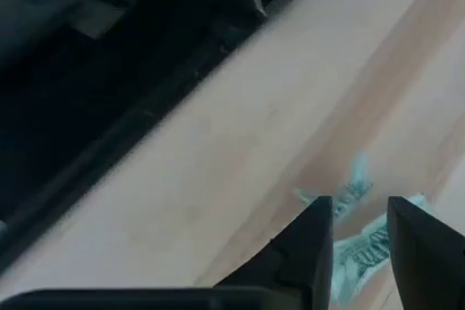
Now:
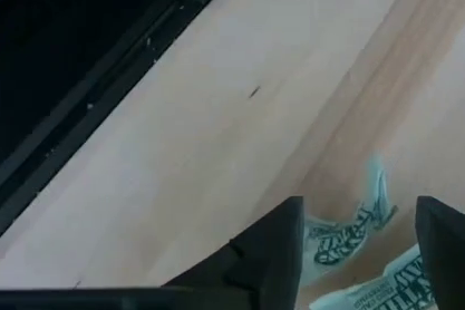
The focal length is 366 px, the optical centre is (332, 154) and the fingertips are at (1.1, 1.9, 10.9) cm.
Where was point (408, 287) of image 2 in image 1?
[379, 242]
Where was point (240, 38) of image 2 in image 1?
[261, 75]
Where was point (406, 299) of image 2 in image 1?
[377, 249]
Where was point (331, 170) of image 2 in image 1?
[328, 163]
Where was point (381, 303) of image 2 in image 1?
[359, 251]
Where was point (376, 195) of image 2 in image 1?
[358, 179]
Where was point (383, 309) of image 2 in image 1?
[360, 255]
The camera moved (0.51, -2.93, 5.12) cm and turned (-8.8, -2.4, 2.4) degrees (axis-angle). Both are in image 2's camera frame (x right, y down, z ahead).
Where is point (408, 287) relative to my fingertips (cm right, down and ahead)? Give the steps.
Match in image 1: (379, 242)
Lens distortion: small
Without the rotation = (379, 242) rotated by (8.8, 2.4, -2.4) degrees = (396, 182)
Shift in y = 182 − 287 = -105 px
Pixels from centre = 182 − 154 = 28 px
Depth = (focal length × move down − pixels from centre × move ahead) ÷ shift = (366 × (-2.93) − 28 × 5.12) ÷ (-105) = (-1072.38 − 143.36) ÷ (-105) = -1215.74 ÷ (-105) = 11.6 cm
Right of the camera = (x − centre x) × depth ÷ focal length = (408 − 332) × 11.6 ÷ 366 = 2.4 cm
Down from the camera = (y − centre y) × depth ÷ focal length = (287 − 154) × 11.6 ÷ 366 = 4.2 cm
From the fingertips = (right, down, depth) − fingertips = (2.4, 4.2, 11.6) − (1.1, 1.9, 10.9) = (1.3, 2.3, 0.7) cm
Is that point where the fingertips would close? no
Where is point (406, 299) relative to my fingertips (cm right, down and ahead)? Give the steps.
Match in image 1: (377, 249)
Lens distortion: small
Without the rotation = (377, 249) rotated by (8.8, 2.4, -2.4) degrees = (394, 189)
Shift in y = 189 − 299 = -110 px
Pixels from centre = 189 − 154 = 35 px
Depth = (focal length × move down − pixels from centre × move ahead) ÷ shift = (366 × (-2.93) − 35 × 5.12) ÷ (-110) = (-1072.38 − 179.2) ÷ (-110) = -1251.58 ÷ (-110) = 11.4 cm
Right of the camera = (x − centre x) × depth ÷ focal length = (406 − 332) × 11.4 ÷ 366 = 2.3 cm
Down from the camera = (y − centre y) × depth ÷ focal length = (299 − 154) × 11.4 ÷ 366 = 4.5 cm
From the fingertips = (right, down, depth) − fingertips = (2.3, 4.5, 11.4) − (1.1, 1.9, 10.9) = (1.2, 2.6, 0.5) cm
Is that point where the fingertips would close? no
